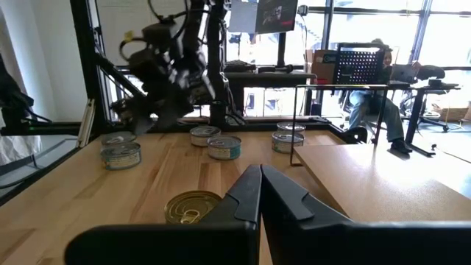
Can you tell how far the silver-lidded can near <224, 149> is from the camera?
About 56.9 cm.
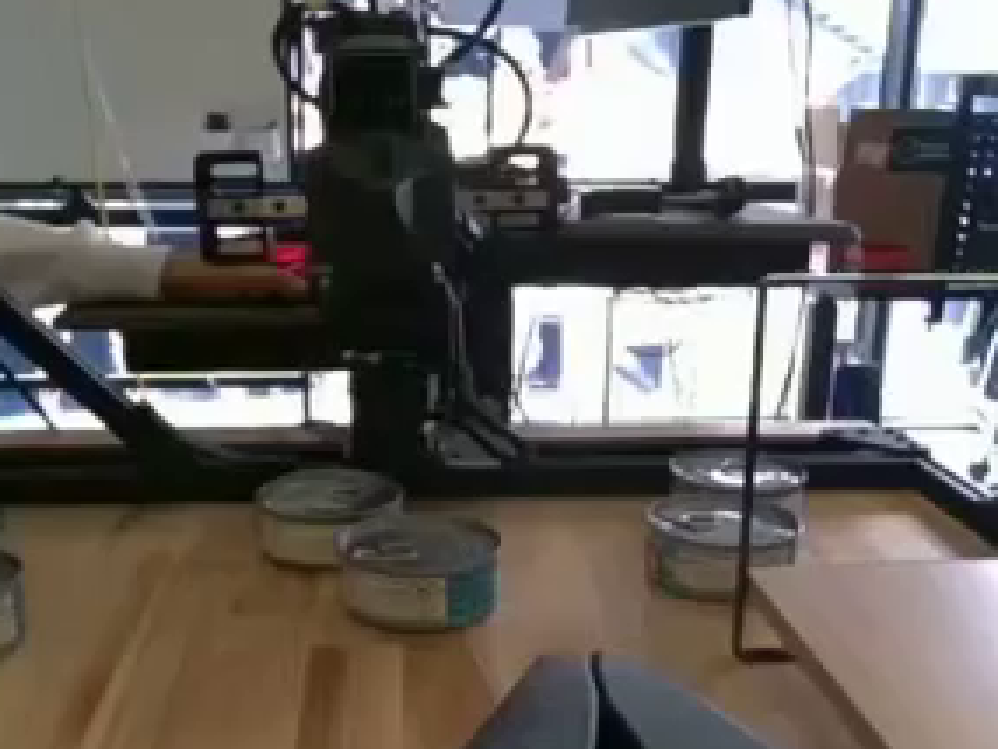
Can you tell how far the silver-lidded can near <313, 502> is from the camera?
About 68.3 cm.
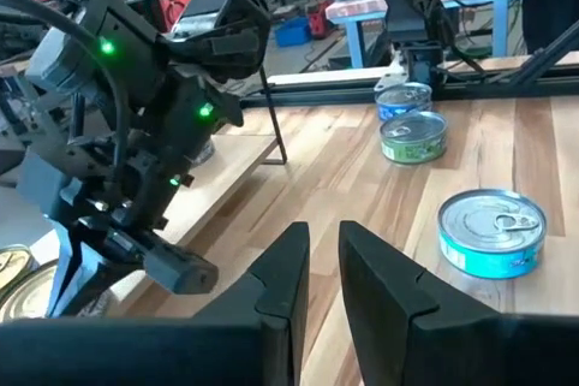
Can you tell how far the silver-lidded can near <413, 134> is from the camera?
About 49.4 cm.
